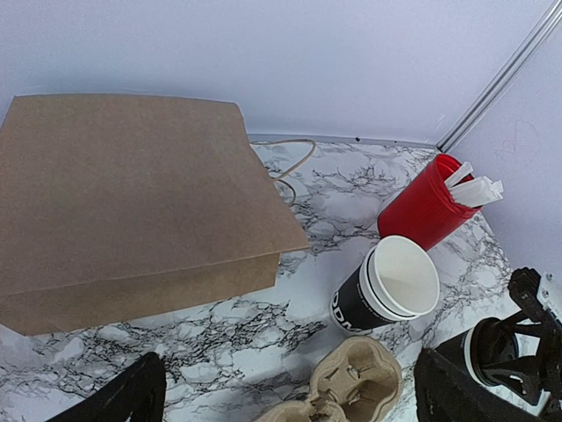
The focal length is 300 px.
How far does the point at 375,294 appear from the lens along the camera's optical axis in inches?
10.79

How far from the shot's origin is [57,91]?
0.995 feet

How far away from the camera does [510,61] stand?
535mm

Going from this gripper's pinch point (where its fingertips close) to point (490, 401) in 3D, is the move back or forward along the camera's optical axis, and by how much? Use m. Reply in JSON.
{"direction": "back", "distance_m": 0.040}

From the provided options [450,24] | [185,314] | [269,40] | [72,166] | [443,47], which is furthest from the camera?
[443,47]

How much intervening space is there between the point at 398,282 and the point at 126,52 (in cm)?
44.9

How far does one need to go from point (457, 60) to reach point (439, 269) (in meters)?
0.443

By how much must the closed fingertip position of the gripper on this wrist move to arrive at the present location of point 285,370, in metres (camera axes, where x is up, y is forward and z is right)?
(-0.123, 0.216, -0.002)

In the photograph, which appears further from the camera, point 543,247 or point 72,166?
point 543,247

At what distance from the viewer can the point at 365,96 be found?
0.537m

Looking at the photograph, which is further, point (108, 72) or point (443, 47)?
point (443, 47)

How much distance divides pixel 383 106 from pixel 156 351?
596 mm

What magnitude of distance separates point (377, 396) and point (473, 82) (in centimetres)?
71.5

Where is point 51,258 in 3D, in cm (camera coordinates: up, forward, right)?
(-3.2, 17.8, -18.2)

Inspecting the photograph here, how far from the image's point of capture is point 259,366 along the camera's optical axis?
30.3 centimetres

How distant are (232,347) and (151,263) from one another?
0.499 ft

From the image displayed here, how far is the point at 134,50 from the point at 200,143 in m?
0.173

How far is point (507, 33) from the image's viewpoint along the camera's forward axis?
459 mm

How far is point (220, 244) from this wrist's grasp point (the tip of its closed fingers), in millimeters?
160

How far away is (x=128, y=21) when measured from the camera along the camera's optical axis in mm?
275

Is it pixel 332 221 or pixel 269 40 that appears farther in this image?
pixel 332 221

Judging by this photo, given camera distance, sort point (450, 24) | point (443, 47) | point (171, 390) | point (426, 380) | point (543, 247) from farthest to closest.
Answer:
point (543, 247), point (443, 47), point (450, 24), point (171, 390), point (426, 380)

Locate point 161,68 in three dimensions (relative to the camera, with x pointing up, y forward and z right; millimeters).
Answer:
(205, 351, -173)

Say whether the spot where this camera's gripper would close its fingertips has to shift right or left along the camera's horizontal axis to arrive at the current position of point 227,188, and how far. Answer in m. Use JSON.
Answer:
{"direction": "left", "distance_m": 0.057}

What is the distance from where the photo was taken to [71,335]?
245mm

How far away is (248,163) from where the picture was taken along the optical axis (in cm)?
32.4

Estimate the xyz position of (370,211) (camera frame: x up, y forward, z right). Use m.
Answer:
(0.009, 0.503, 0.146)
